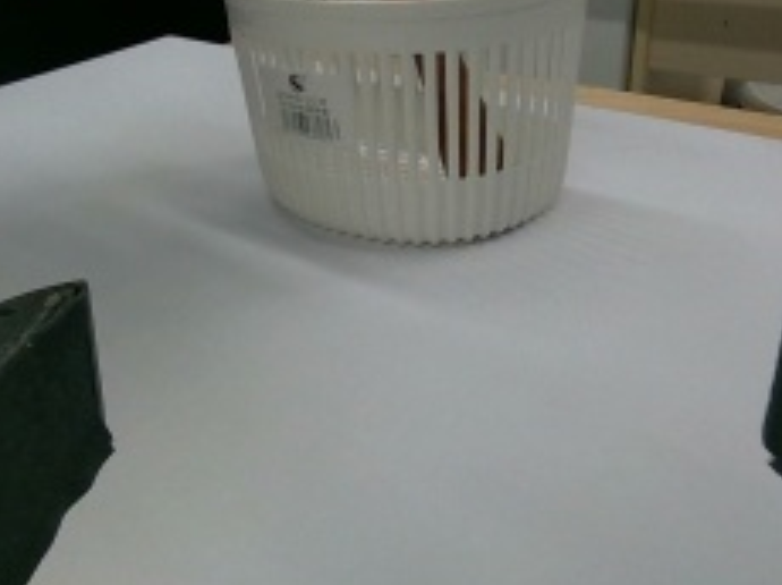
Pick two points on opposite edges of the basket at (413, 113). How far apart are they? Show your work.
Real size ~ 14.1 cm
Opposite edges: (256, 135), (581, 35)
Size in pixels = sqrt((581 - 256)**2 + (135 - 35)**2) = 340 px
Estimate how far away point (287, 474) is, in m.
0.20
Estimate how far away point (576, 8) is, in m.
0.28
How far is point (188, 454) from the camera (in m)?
0.21
